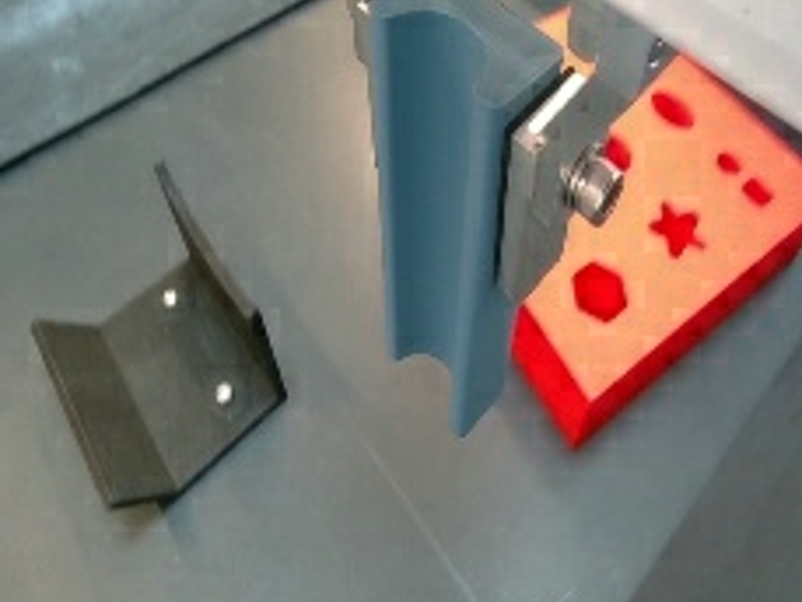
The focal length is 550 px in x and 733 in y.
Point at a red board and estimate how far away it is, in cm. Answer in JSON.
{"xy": [716, 204], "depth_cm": 37.1}
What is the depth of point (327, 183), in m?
0.45
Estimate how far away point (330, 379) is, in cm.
36.5
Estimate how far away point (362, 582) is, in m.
0.31
